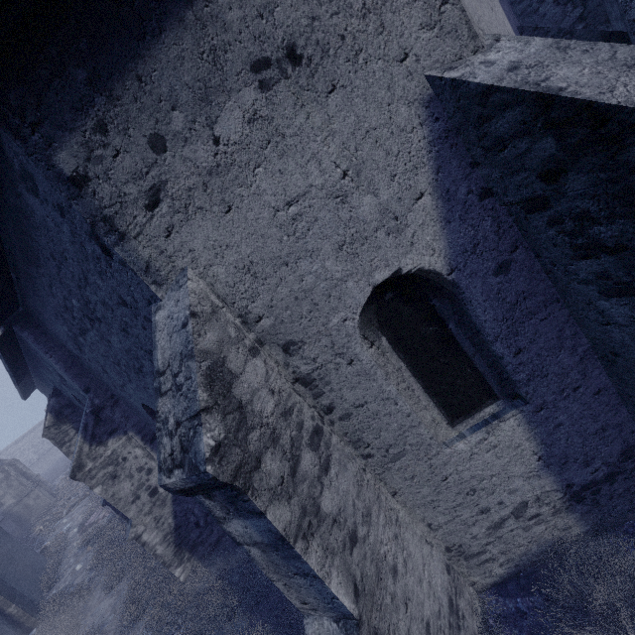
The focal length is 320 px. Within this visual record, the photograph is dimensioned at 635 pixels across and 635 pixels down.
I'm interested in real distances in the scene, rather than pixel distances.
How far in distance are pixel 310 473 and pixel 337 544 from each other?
588mm

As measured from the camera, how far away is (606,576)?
313 cm

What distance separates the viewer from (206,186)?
2.66 m

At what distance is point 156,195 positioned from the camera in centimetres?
269

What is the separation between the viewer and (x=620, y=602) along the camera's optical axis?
10.0 ft

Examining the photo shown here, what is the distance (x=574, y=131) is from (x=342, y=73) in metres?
1.65

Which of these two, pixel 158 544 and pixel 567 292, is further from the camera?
pixel 158 544

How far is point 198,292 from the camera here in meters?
2.72

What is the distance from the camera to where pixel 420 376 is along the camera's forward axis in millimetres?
3264

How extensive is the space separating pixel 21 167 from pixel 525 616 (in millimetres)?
6897

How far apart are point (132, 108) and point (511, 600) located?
21.1 ft

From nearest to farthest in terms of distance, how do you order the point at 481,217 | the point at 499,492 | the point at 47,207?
the point at 481,217, the point at 47,207, the point at 499,492

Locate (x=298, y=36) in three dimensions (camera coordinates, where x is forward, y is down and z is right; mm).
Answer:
(2363, -2094, -144)

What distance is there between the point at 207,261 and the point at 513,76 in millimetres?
2656

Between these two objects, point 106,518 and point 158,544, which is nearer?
point 158,544

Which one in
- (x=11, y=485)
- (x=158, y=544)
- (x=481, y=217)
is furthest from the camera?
(x=11, y=485)

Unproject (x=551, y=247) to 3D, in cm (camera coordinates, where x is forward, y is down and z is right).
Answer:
(265, -58, 195)

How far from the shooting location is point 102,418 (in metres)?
7.25

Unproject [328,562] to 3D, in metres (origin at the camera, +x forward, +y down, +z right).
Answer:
(2.48, 1.91, 0.09)

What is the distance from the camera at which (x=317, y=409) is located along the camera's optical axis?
3.28 meters

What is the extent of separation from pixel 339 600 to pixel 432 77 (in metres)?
4.02

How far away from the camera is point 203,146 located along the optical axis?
2578mm

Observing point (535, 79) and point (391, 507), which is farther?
point (391, 507)
